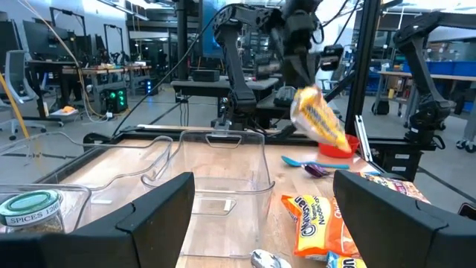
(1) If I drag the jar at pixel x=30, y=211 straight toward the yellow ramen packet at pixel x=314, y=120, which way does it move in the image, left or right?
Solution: right
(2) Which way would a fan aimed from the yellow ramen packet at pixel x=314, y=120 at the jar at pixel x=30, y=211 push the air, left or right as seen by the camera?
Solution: left
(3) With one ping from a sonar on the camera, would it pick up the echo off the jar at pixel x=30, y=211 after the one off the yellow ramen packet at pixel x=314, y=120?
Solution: no
